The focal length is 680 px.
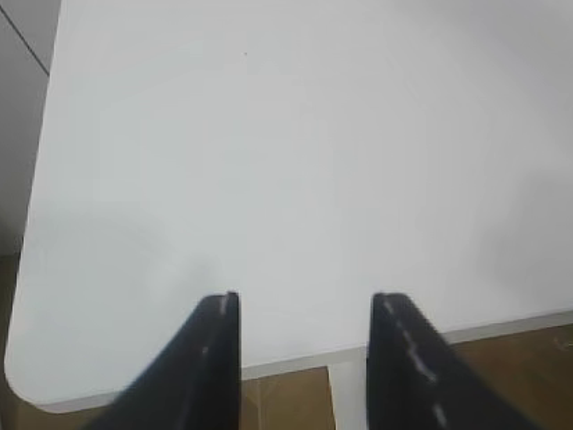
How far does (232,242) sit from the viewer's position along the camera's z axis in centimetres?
38.4

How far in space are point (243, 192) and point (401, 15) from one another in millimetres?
167

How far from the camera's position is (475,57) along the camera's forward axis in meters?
0.422

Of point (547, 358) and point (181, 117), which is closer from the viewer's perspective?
point (181, 117)

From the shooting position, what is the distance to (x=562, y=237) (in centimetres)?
35.0

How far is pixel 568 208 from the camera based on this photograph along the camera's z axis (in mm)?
357

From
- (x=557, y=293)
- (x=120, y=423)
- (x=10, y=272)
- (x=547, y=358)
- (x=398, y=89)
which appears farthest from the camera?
(x=10, y=272)

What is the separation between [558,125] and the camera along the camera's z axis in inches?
15.14

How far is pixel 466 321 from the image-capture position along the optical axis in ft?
1.109

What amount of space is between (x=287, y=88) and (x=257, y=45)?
48 millimetres

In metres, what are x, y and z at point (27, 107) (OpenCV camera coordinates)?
(-0.407, -0.169, 1.070)

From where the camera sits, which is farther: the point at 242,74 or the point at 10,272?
the point at 10,272

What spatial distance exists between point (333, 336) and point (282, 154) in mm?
119

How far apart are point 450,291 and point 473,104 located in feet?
0.401

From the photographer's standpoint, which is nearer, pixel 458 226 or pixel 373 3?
pixel 458 226

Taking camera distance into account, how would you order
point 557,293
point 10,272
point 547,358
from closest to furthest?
1. point 557,293
2. point 547,358
3. point 10,272

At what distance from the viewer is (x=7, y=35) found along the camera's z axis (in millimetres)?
939

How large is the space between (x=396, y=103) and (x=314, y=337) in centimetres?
15.6

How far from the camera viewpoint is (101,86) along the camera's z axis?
0.468 meters

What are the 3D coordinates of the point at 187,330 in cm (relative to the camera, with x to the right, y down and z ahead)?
(-1.5, 1.7, 10.3)

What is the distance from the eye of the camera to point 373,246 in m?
0.368

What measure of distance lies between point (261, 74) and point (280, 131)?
0.052 metres

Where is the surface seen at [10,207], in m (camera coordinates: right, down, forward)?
(-0.515, -0.015, 1.287)
